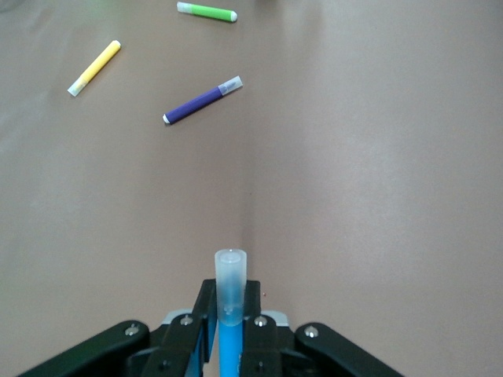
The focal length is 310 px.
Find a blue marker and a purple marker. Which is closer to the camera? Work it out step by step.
Blue marker: pixel (229, 259), depth ≈ 14.4 cm
Purple marker: pixel (214, 94), depth ≈ 45.9 cm
Compare the depths: 14.4 < 45.9
Closer to the camera: blue marker
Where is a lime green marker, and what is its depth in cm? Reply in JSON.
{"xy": [225, 15], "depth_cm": 52.5}
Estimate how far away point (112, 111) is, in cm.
51.3
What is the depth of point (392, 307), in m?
0.301
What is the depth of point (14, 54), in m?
0.658
